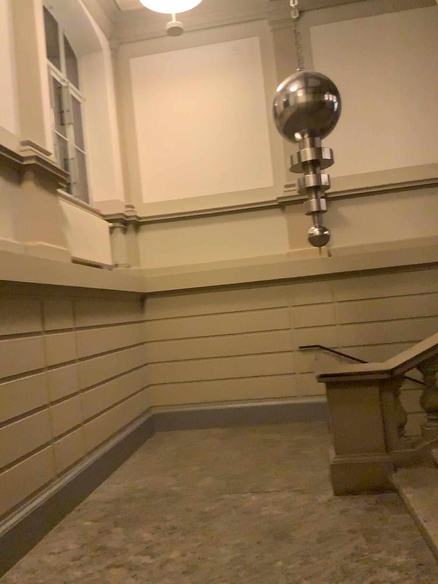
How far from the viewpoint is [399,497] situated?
11.5 ft

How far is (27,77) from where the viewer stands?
4410mm

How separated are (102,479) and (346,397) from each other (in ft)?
8.09

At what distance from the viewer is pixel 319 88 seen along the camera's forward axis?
13.1 feet

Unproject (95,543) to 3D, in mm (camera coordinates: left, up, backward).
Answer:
(859, -1809, -3412)

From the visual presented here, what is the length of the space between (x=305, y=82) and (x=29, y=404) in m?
3.39

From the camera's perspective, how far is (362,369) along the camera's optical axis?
400cm

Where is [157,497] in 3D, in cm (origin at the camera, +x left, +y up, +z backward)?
(51, -180, -412)

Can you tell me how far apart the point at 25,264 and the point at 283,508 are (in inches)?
108

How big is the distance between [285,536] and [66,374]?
2373 mm

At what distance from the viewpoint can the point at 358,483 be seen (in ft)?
12.7

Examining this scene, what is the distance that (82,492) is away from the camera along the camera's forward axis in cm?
436

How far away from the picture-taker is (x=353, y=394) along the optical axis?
395 cm

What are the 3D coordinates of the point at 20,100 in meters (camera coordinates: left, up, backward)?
(1.75, 1.64, -4.30)

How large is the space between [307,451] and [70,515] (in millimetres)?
2310

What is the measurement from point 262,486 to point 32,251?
2854mm

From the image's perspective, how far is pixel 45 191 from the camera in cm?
453

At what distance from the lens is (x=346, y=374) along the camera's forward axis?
13.1 ft
